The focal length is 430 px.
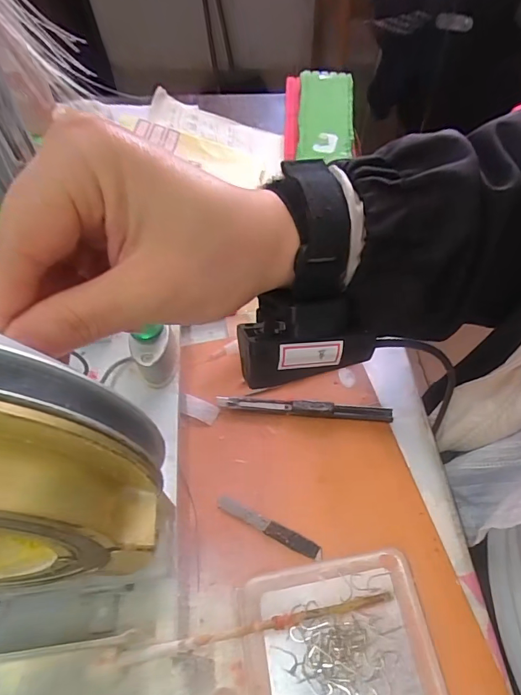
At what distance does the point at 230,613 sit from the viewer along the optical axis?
236mm

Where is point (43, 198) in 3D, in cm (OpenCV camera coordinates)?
(-6.8, -4.4, 16.2)

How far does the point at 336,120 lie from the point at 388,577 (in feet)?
1.66

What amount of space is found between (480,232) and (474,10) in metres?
0.98

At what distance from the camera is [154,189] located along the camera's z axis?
17.3cm

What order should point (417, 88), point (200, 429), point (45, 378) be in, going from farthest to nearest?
point (417, 88) > point (200, 429) > point (45, 378)

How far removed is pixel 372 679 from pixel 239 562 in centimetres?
10.6

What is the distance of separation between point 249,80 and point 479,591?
1930 mm

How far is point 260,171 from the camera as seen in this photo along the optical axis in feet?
1.73

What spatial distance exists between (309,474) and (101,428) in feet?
0.65

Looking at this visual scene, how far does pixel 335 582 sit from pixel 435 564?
67 mm

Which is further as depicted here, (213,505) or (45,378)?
(213,505)

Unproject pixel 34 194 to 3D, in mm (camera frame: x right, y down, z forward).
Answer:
(-70, -45, 161)

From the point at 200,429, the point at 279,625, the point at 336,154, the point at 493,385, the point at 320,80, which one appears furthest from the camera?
the point at 320,80

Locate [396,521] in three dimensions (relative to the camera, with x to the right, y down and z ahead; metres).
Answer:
(0.094, 0.120, 0.265)

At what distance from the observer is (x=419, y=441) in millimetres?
308

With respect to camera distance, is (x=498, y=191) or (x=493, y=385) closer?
(x=498, y=191)

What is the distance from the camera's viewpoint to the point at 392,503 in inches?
10.80

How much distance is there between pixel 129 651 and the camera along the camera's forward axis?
0.21 meters

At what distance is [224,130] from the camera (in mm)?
558

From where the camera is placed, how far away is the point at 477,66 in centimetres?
101.0

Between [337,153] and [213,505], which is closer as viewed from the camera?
[213,505]

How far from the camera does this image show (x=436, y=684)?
201 mm
